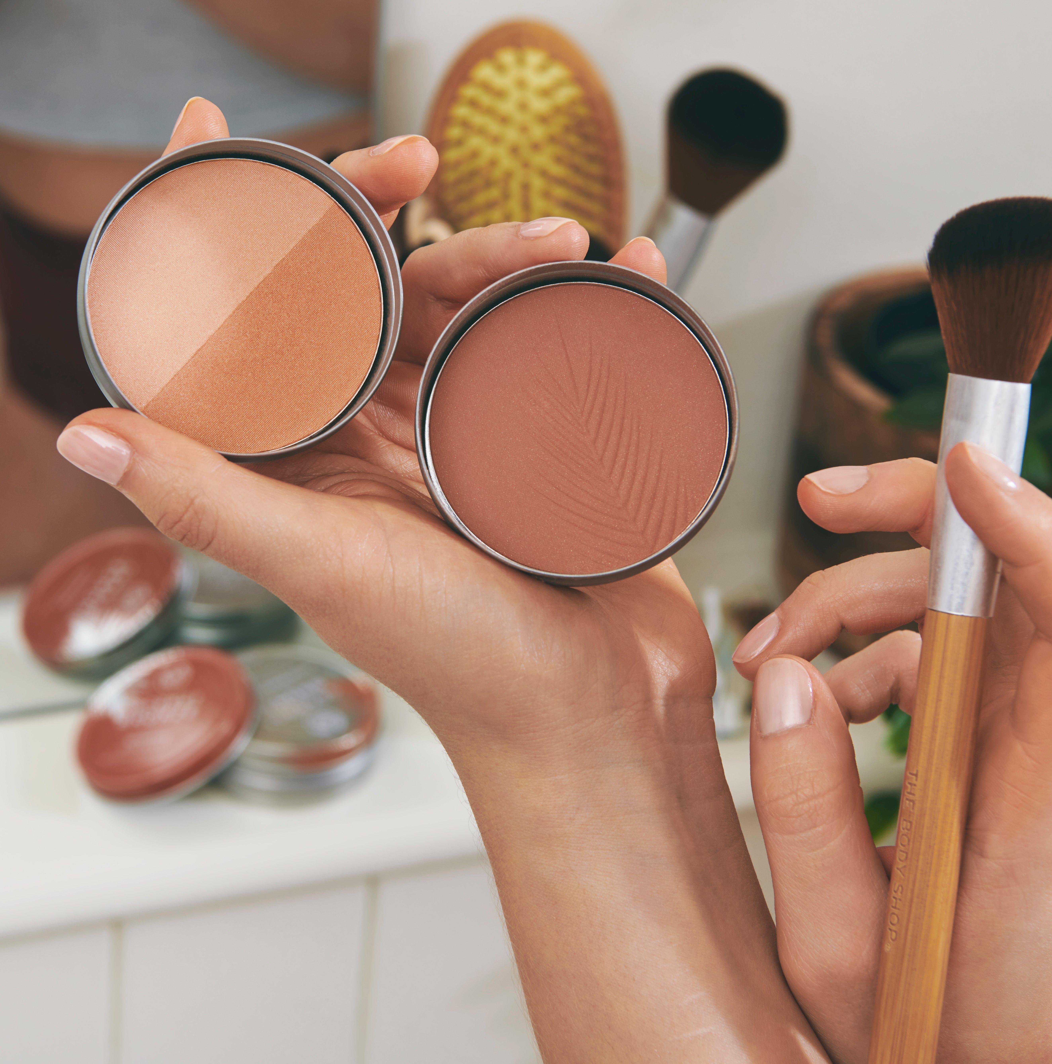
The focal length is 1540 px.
Range to point (184, 895)?
Depth: 0.473 m.
Which one is closer up, the blurred makeup brush in background at (712, 160) or the pressed powder pan at (576, 421)?
The pressed powder pan is nearer.
Length of the straight line joining the pressed powder pan at (576, 421) and the wooden planter pot at (845, 427)?
Roughly 0.205 m in a straight line.
